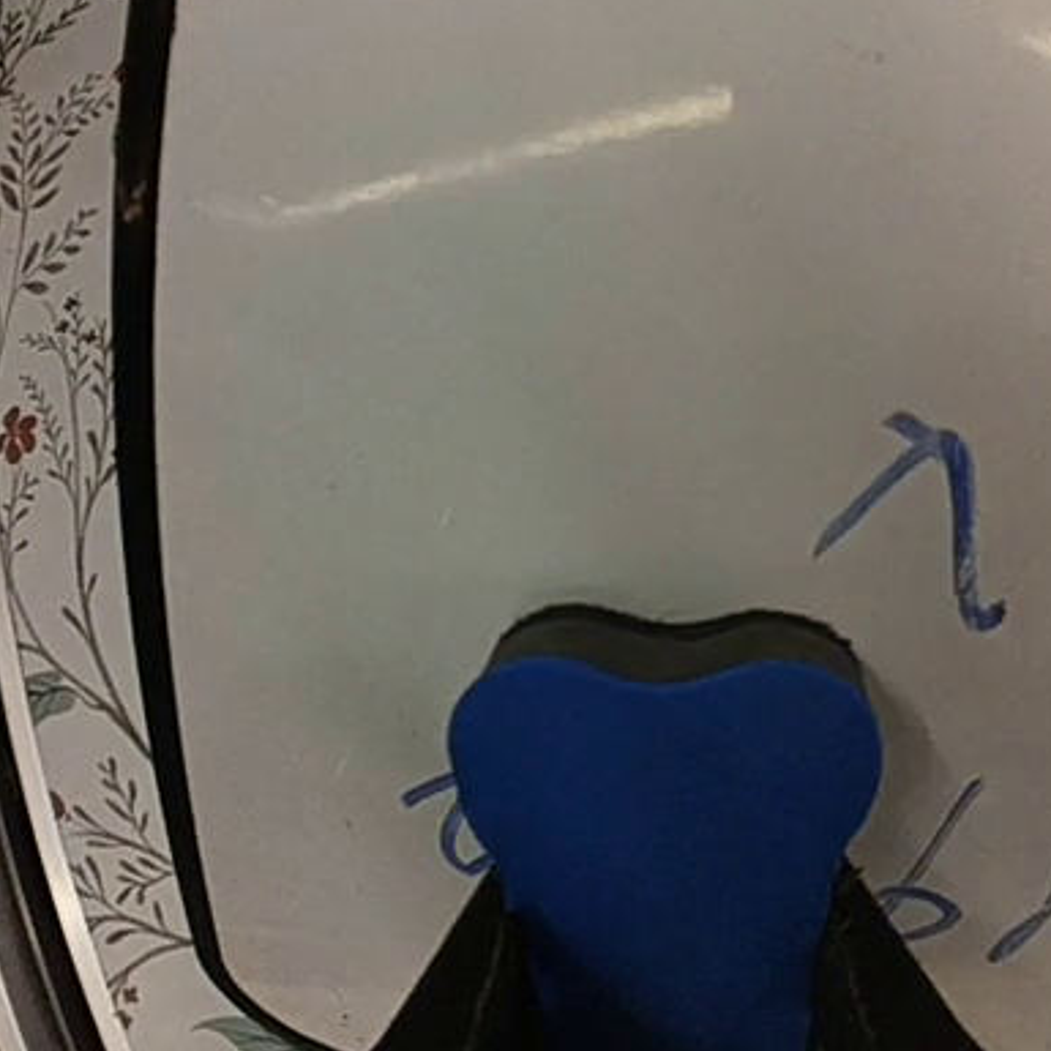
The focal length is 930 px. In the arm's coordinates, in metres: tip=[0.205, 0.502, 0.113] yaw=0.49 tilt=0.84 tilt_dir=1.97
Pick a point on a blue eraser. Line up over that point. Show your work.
Blue eraser: at (667, 844)
Where the gripper would land: (669, 892)
Gap right in the image ≈ -0.002 m
Gap up in the image ≈ 0.007 m
Image right, in the arm's axes = (cos(yaw), sin(yaw)) = (cos(0.49), sin(0.49)) = (0.882, 0.471)
Image up, in the arm's axes = (-sin(yaw), cos(yaw)) = (-0.471, 0.882)
Move = gap right * image right + gap up * image up = -0.002 * (0.882, 0.471) + 0.007 * (-0.471, 0.882) = (-0.005, 0.005) m
Target = tip + move = (0.205, 0.502) + (-0.005, 0.005) = (0.200, 0.507) m
Length of the move = sqrt((-0.005)^2 + 0.005^2) = 0.007 m
Lined up before the move (within 0.02 m)? 0.007 < 0.02, so yes
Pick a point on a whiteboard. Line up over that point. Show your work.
Whiteboard: at (735, 255)
Where the gripper would land: (669, 892)
Gap right in the image ≈ 0.003 m
Gap up in the image ≈ 0.055 m
Image right, in the arm's axes = (cos(yaw), sin(yaw)) = (cos(0.49), sin(0.49)) = (0.882, 0.471)
Image up, in the arm's axes = (-sin(yaw), cos(yaw)) = (-0.471, 0.882)
Move = gap right * image right + gap up * image up = 0.003 * (0.882, 0.471) + 0.055 * (-0.471, 0.882) = (-0.023, 0.050) m
Target = tip + move = (0.205, 0.502) + (-0.023, 0.050) = (0.182, 0.552) m
Length of the move = sqrt((-0.023)^2 + 0.050^2) = 0.055 m
Lined up before the move (within 0.02 m)? 0.055 >= 0.02, so no
